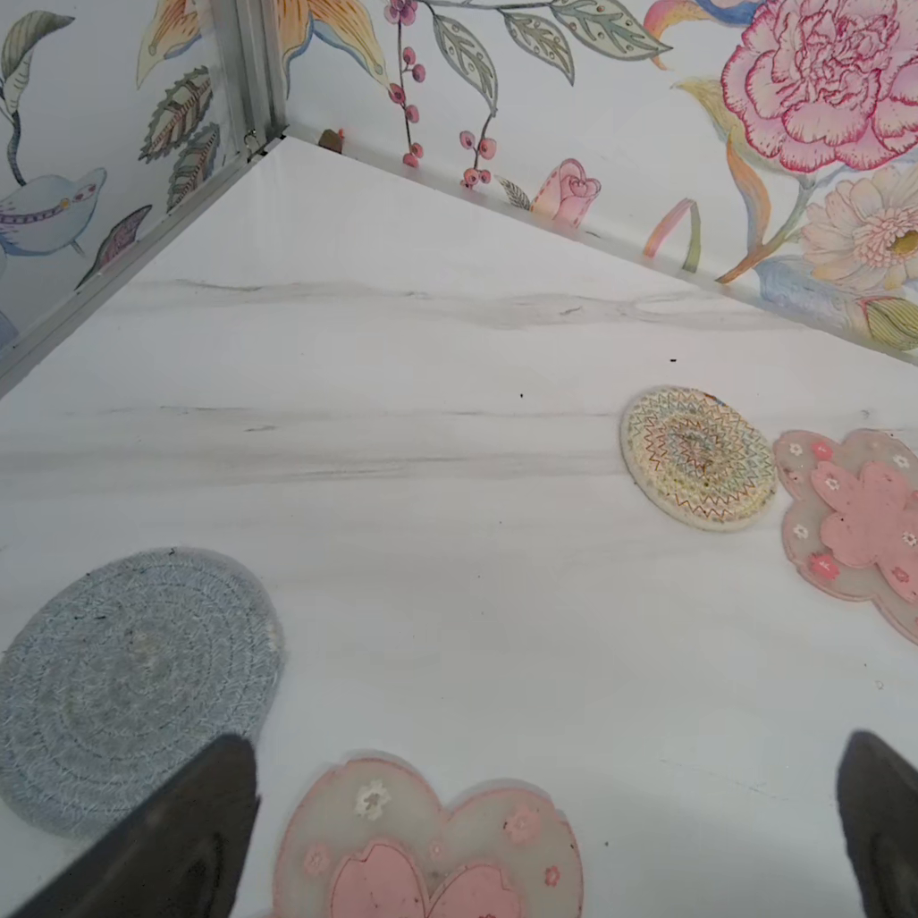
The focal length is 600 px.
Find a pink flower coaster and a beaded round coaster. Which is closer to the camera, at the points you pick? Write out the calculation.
Pink flower coaster: pixel (414, 882), depth ≈ 23.5 cm
Beaded round coaster: pixel (700, 455), depth ≈ 39.2 cm
Comparison: 23.5 < 39.2
Closer to the camera: pink flower coaster
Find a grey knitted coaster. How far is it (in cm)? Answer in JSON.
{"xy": [130, 687], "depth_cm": 25.1}
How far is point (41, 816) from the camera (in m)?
0.221
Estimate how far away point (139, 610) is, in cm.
26.8
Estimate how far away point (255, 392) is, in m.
0.350
